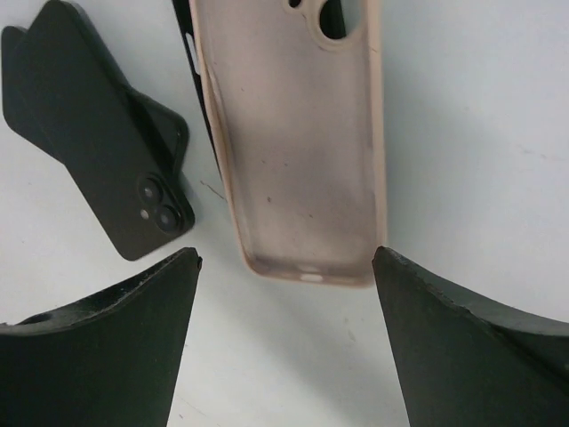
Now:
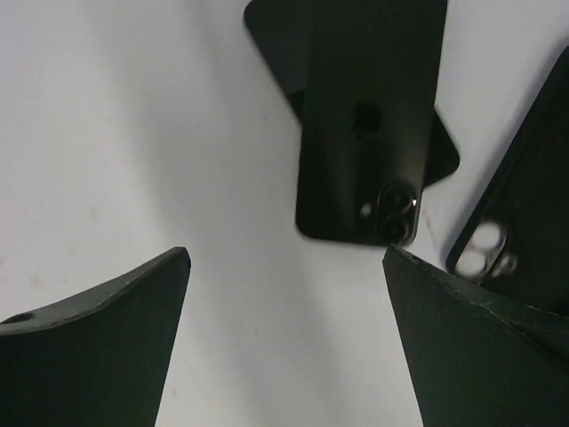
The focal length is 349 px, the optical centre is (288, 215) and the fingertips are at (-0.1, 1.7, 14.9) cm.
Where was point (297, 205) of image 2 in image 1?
[112, 241]
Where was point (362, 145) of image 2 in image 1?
[107, 165]
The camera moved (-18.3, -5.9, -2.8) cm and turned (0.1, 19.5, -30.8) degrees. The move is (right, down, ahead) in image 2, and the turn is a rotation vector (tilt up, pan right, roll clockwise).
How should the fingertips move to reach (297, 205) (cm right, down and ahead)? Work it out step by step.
Match in image 1: (112, 241)
Lens distortion: small
Without the rotation = (112, 241) rotated by (-0.1, -19.5, 30.8) degrees = (-54, 91)
Disparity in x = -54 - 297 = -351 px
Pixels from centre = -54 - 288 = -342 px
Depth = (focal length * move right - pixels from centre * move ahead) / disparity = (349 * (-18.3) - (-342) * (-2.8)) / (-351) = (-6386.7 - 957.6) / (-351) = -7344.3 / (-351) = 20.9 cm
Right of the camera = (x - centre x) * depth / focal length = (297 - 288) * 20.9 / 349 = 0.5 cm
Down from the camera = (y - centre y) * depth / focal length = (205 - 215) * 20.9 / 349 = -0.6 cm
From the fingertips = (right, down, depth) - fingertips = (0.5, -0.6, 20.9) - (-0.1, 1.7, 14.9) = (0.6, -2.3, 6.0) cm
Between the fingers? no
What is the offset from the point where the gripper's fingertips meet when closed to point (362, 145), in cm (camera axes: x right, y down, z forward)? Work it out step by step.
Match in image 1: (107, 165)
Lens distortion: small
Without the rotation = (107, 165) rotated by (-0.1, -19.5, 30.8) degrees = (-4, 8)
Disparity in x = -4 - 362 = -366 px
Pixels from centre = -4 - 288 = -292 px
Depth = (focal length * move right - pixels from centre * move ahead) / disparity = (349 * (-18.3) - (-292) * (-2.8)) / (-366) = (-6386.7 - 817.6) / (-366) = -7204.3 / (-366) = 19.7 cm
Right of the camera = (x - centre x) * depth / focal length = (362 - 288) * 19.7 / 349 = 4.2 cm
Down from the camera = (y - centre y) * depth / focal length = (145 - 215) * 19.7 / 349 = -4.0 cm
From the fingertips = (right, down, depth) - fingertips = (4.2, -4.0, 19.7) - (-0.1, 1.7, 14.9) = (4.3, -5.7, 4.8) cm
Between the fingers? no
